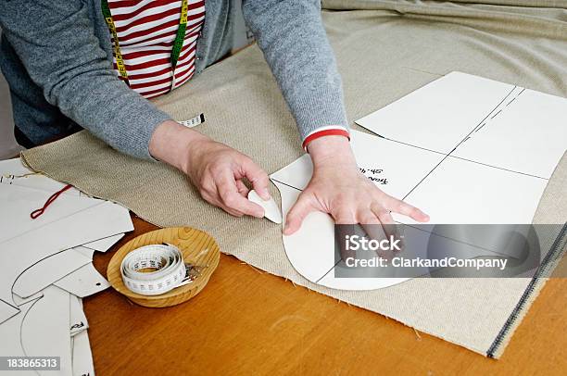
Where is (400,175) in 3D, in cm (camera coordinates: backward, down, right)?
(-96, -2, 19)

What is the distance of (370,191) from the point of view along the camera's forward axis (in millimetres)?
876

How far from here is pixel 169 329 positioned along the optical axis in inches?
28.7

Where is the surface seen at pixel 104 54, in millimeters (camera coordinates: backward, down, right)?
(-1007, -229, -307)

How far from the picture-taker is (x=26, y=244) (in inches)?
33.9

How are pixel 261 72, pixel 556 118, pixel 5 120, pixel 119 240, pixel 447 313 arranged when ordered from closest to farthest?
1. pixel 447 313
2. pixel 119 240
3. pixel 556 118
4. pixel 261 72
5. pixel 5 120

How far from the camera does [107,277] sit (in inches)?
31.7

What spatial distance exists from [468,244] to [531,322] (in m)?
0.14

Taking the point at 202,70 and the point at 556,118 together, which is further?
the point at 202,70

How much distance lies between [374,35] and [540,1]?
42cm

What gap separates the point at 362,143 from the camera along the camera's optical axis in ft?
3.50

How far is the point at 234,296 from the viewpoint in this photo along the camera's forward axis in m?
0.77

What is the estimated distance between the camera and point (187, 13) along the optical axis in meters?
1.15

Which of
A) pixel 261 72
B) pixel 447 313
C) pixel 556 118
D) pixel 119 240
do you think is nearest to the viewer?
pixel 447 313

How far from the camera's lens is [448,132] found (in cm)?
109

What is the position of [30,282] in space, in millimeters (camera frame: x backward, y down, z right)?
(-790, 126, -340)

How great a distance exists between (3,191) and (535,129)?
945mm

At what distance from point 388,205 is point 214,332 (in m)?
0.32

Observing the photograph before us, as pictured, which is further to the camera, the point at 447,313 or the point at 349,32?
the point at 349,32

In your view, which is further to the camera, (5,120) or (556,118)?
(5,120)

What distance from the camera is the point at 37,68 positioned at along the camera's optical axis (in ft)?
3.22

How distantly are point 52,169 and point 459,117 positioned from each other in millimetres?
766

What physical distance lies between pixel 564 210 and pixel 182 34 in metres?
0.76
